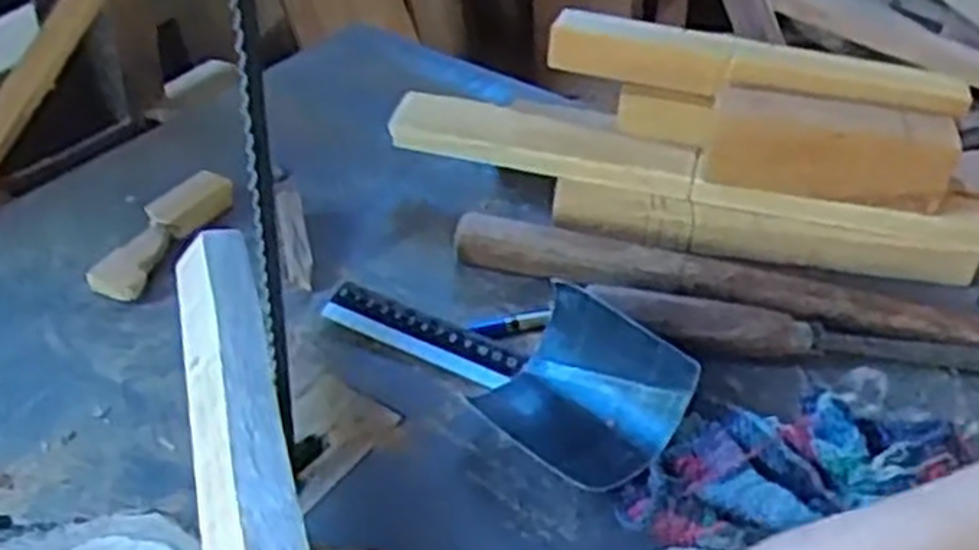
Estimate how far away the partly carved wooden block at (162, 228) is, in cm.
69.3
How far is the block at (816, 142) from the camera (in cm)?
69.4
